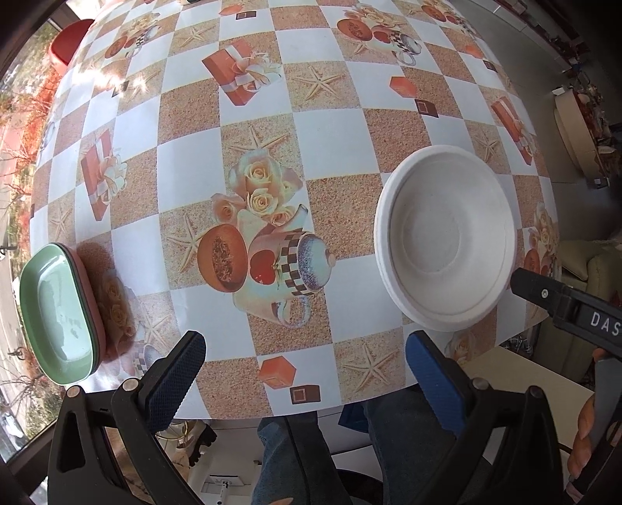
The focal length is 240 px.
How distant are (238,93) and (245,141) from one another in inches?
2.02

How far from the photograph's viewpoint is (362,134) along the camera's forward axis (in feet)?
0.546

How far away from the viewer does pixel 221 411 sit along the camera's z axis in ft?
0.553

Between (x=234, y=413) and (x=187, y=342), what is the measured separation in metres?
0.123

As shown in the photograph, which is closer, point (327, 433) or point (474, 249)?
point (474, 249)

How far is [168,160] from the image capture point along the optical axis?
0.157 m

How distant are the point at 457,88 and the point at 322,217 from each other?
224 millimetres

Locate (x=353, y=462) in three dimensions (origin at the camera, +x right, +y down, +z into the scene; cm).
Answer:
(19.2, 78.8, 70.1)

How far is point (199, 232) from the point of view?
6.40 inches

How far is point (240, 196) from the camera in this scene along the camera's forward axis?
16.4 cm

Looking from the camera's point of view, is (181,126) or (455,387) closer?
(455,387)

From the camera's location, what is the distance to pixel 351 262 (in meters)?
0.171

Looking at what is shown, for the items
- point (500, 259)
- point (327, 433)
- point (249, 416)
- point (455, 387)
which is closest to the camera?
point (455, 387)

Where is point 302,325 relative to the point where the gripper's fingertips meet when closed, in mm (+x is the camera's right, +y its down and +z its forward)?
(-2, 10, 40)

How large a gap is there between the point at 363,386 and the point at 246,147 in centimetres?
21.0

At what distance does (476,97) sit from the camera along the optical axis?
6.68 inches

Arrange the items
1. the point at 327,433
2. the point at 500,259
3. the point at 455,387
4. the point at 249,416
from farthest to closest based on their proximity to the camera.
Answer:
the point at 327,433
the point at 249,416
the point at 500,259
the point at 455,387

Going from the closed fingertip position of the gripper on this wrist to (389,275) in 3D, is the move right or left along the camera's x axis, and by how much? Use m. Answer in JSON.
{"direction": "right", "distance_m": 0.048}

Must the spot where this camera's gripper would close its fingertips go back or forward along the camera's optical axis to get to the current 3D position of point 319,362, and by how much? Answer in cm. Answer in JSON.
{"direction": "forward", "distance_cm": 4.2}

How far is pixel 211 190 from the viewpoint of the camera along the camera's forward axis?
16.1 cm

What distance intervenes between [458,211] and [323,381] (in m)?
0.176

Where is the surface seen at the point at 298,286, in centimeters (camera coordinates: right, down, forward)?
(-0.5, 1.5, 17.0)

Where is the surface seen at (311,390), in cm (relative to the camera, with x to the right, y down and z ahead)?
(0.5, 10.0, 17.2)

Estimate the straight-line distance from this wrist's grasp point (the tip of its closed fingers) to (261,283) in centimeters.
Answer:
5.3

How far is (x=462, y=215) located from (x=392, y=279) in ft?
0.326

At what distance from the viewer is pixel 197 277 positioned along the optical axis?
0.538 ft

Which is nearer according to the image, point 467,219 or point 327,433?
point 467,219
